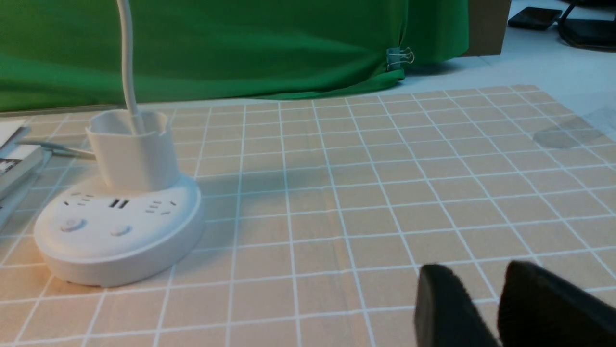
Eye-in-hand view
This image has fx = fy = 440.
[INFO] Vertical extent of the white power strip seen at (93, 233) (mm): 34
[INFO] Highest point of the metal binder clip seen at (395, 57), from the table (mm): 49
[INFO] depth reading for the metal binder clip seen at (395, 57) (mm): 659
